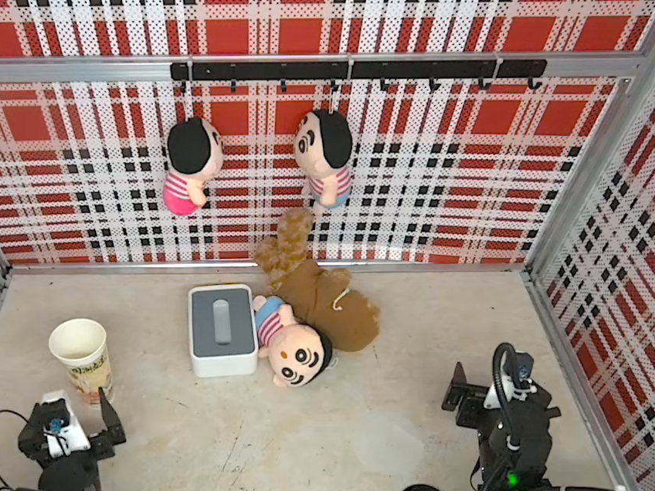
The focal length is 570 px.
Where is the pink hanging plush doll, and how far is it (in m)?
(193, 150), 0.959 m
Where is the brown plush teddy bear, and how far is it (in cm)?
(317, 294), 103.5 cm
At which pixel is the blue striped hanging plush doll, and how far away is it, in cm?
(323, 142), 93.5 cm
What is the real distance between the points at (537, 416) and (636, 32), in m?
0.658
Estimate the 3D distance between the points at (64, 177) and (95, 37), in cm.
29.5
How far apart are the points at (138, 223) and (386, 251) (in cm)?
55.6
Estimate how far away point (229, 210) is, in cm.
118.4
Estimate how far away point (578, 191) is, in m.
1.085
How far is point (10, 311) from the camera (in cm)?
119.1
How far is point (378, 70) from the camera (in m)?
0.911
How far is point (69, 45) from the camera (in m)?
0.906
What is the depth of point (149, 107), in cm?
99.2
